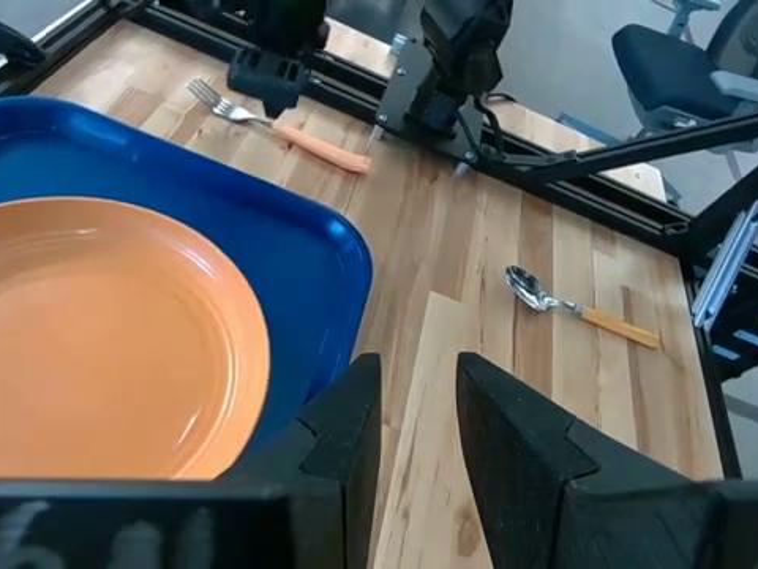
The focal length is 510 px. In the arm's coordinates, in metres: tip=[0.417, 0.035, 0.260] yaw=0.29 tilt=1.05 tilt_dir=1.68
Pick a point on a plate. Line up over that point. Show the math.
Plate: pixel (70, 342)
Going straight down, the gripper lands: below the image
Offset right in the image ≈ -0.153 m
Offset up in the image ≈ 0.135 m
Image right, in the arm's axes = (cos(yaw), sin(yaw)) = (cos(0.29), sin(0.29)) = (0.958, 0.286)
Image up, in the arm's axes = (-sin(yaw), cos(yaw)) = (-0.286, 0.958)
Move = offset right × image right + offset up × image up = -0.153 × (0.958, 0.286) + 0.135 × (-0.286, 0.958) = (-0.185, 0.086) m
Target = tip + move = (0.417, 0.035) + (-0.185, 0.086) = (0.232, 0.121) m
Length of the move = √((-0.185)² + 0.086²) = 0.204 m
Lined up to begin with (within 0.02 m)? 0.204 ≥ 0.02, so no
